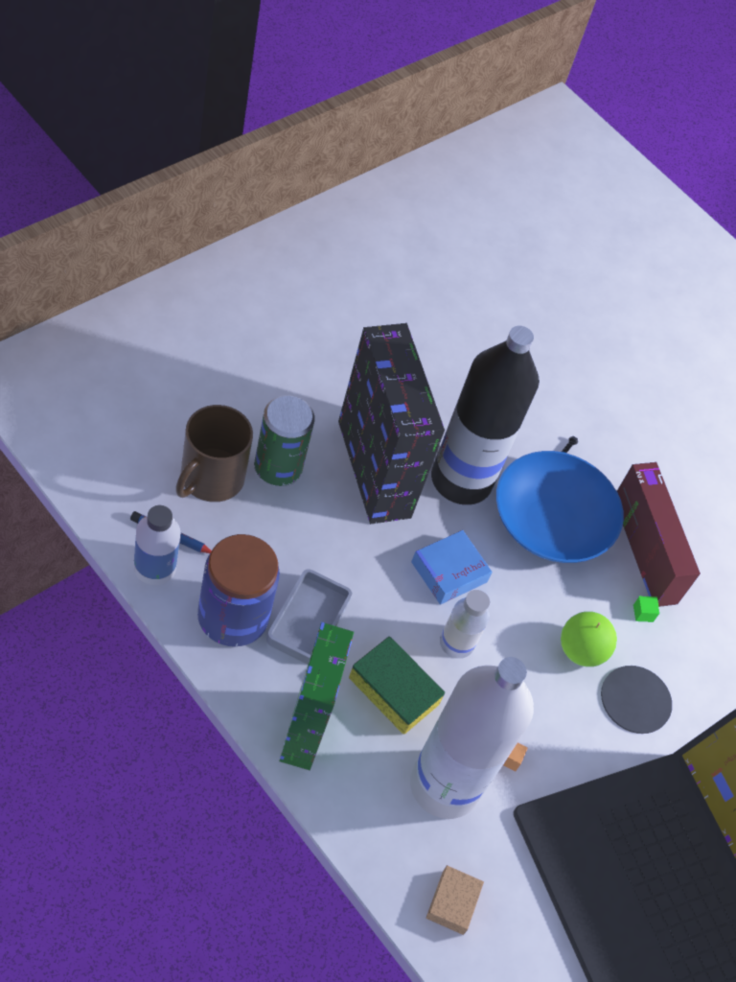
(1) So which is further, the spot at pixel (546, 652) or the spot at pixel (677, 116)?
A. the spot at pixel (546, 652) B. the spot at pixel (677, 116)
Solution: B.
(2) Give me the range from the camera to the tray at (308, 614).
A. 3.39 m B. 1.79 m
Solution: B.
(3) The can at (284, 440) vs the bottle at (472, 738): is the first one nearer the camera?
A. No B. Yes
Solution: A.
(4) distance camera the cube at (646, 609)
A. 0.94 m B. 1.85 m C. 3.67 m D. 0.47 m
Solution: B.
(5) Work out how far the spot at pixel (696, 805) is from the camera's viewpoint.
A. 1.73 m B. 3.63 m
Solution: A.
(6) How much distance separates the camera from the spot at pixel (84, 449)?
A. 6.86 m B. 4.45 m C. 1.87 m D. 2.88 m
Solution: C.
